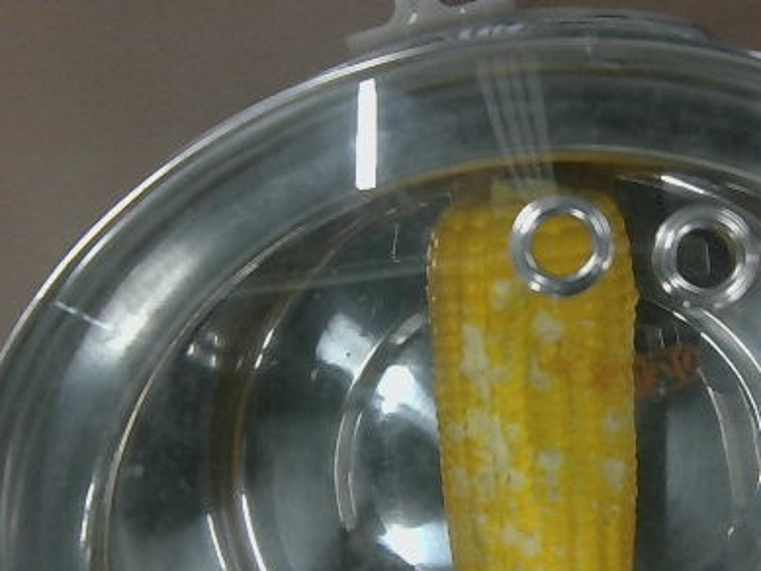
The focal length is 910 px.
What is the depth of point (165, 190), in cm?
16.5
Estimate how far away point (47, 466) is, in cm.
18.2
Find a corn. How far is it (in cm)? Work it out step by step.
Location: (533, 366)
Endpoints: (437, 410), (633, 399)
Apparent size = √((633 − 437)² + (410 − 399)²) = 196 px
Real size ≈ 4.8 cm
Depth = focal length × real size / apparent size = 910 × 4.8 / 196 = 22.3 cm
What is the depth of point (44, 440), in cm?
17.9
